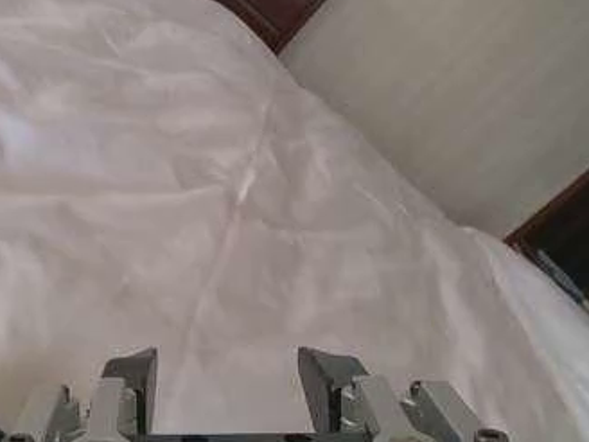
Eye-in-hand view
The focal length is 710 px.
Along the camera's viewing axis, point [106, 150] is 23.7 in out.
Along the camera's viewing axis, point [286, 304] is 25.7 in out.
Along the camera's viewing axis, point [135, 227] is 21.2 in out.
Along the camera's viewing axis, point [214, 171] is 29.5 in out.
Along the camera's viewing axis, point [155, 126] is 28.6 in out.
